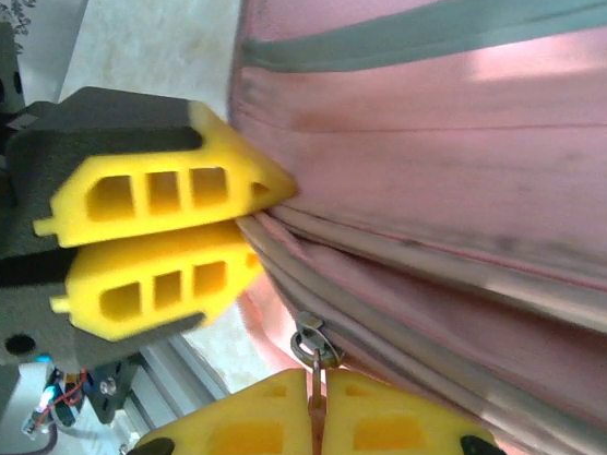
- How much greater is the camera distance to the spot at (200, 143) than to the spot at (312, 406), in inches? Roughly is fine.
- 1 inch.
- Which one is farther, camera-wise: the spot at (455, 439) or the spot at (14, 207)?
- The spot at (14, 207).
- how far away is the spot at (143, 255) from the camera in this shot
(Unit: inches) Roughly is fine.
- 4 inches.
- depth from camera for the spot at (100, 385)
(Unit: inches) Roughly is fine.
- 14 inches.
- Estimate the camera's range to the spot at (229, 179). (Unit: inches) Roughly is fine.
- 4 inches.
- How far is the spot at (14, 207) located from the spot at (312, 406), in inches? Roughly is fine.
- 3 inches.
